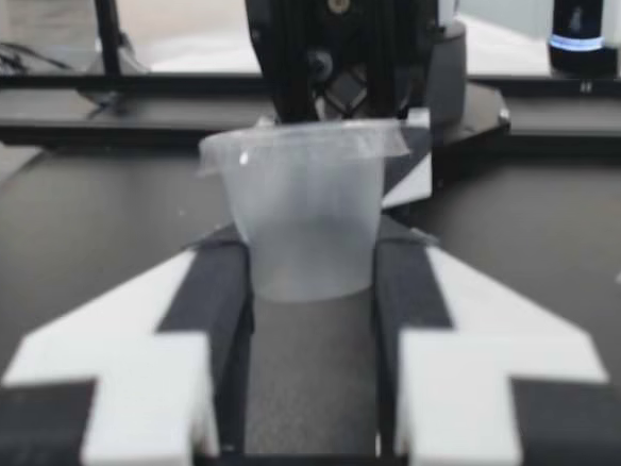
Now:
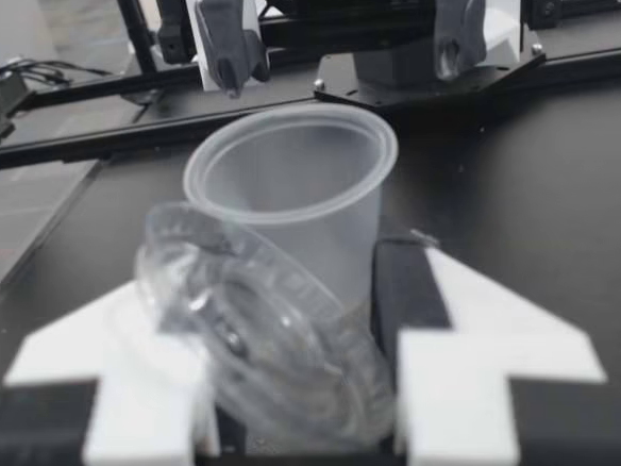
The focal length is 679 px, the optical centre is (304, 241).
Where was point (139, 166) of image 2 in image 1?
[87, 162]
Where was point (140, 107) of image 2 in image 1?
[97, 107]
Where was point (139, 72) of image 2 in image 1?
[102, 72]
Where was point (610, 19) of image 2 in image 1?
[572, 104]
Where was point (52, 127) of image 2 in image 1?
[0, 109]
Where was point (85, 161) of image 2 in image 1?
[28, 147]
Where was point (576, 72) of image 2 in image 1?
[538, 146]
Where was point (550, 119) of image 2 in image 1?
[508, 185]
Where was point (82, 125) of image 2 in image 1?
[32, 112]
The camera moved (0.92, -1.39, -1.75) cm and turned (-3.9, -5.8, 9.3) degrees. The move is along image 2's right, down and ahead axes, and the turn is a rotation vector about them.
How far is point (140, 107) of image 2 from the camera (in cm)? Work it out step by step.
In image 1: (97, 107)
Lens distortion: small
With the camera's turn undone = (97, 107) rotated by (3.9, 5.8, -9.3) degrees = (145, 92)
Disparity in y = 92 - 107 = -15 px
Pixels from centre = 92 - 241 = -149 px
Depth = (focal length * move down - pixels from centre * move ahead) / disparity = (679 * (-1.39) - (-149) * (-1.75)) / (-15) = (-943.81 - 260.75) / (-15) = -1204.56 / (-15) = 80.3 cm
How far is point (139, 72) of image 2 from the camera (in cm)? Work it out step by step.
In image 1: (102, 72)
Lens distortion: small
With the camera's turn undone = (102, 72) rotated by (3.9, 5.8, -9.3) degrees = (144, 57)
Disparity in y = 57 - 72 = -15 px
Pixels from centre = 57 - 241 = -184 px
Depth = (focal length * move down - pixels from centre * move ahead) / disparity = (679 * (-1.39) - (-184) * (-1.75)) / (-15) = (-943.81 - 322) / (-15) = -1265.81 / (-15) = 84.4 cm
